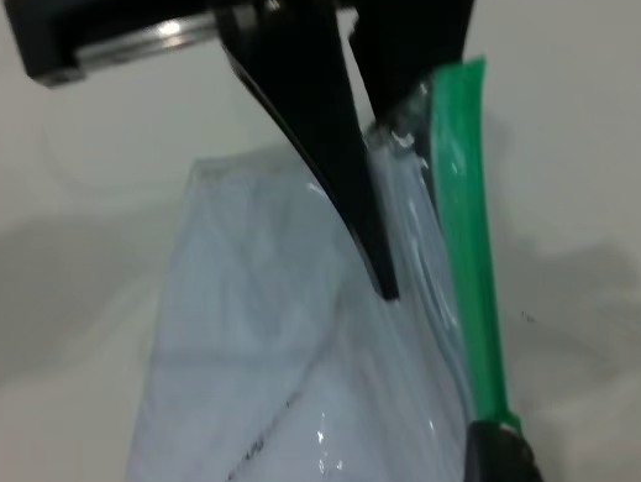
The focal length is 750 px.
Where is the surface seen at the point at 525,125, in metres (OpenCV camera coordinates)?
(0.104, -0.058, 0.386)

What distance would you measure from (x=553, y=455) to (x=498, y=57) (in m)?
0.228

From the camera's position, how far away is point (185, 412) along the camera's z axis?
346 millimetres

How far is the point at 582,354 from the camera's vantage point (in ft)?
1.002

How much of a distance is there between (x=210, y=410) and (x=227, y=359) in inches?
1.03

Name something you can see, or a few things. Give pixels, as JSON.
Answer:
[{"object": "green zipper", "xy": [468, 239]}]

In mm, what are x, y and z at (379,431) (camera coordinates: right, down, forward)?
(24, 79, 308)

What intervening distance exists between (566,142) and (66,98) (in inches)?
13.36

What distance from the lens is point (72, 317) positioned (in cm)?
40.5

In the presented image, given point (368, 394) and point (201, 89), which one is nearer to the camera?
point (368, 394)

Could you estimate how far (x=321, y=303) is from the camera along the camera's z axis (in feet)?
1.161

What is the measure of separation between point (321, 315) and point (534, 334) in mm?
95

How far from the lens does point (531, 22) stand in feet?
1.412

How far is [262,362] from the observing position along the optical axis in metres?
0.346

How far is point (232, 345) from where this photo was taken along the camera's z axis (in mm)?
357

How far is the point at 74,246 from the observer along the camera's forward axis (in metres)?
0.437

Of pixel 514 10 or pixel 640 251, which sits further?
pixel 514 10
